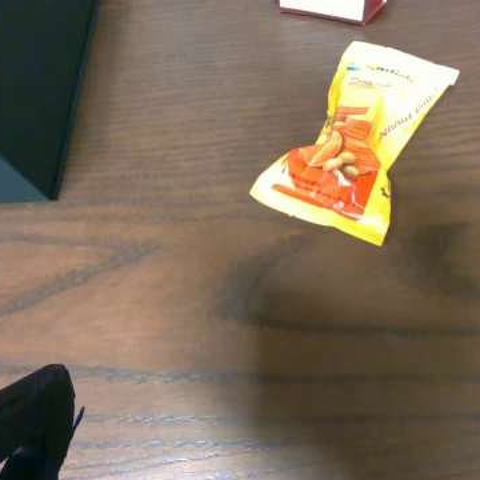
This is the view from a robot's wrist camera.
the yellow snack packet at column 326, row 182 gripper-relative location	Right 22 mm, up 13 mm, forward 118 mm.
